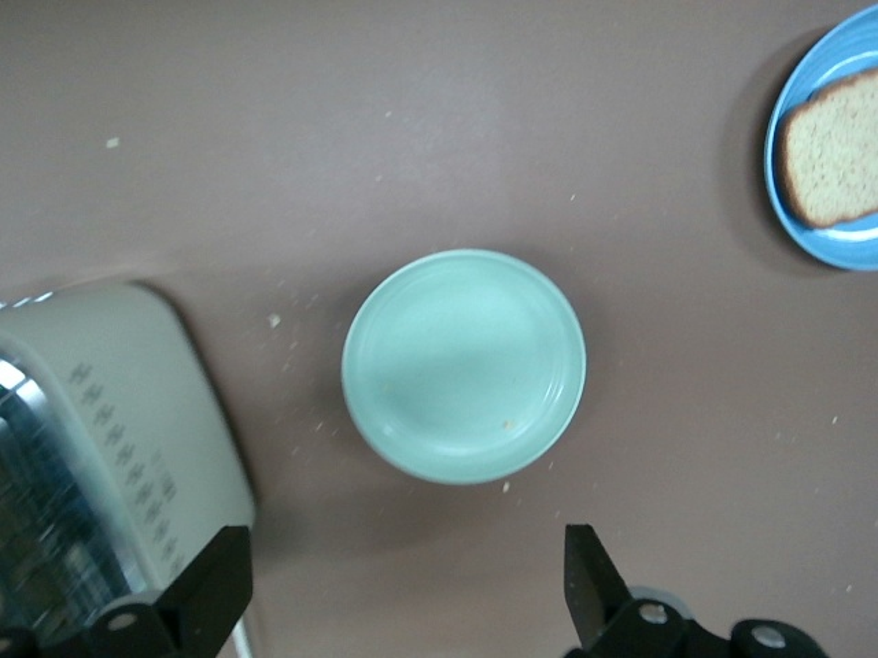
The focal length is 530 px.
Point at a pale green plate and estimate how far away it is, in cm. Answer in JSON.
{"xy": [465, 365], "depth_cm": 45.2}
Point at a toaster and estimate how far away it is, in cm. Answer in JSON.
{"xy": [103, 439], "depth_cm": 29.2}
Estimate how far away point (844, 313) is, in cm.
46.8
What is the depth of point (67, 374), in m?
0.28
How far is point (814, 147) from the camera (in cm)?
41.0
